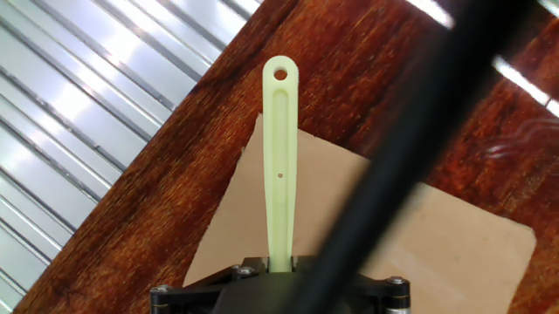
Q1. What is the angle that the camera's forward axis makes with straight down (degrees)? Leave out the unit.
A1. 5

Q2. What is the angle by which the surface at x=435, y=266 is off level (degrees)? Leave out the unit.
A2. 2

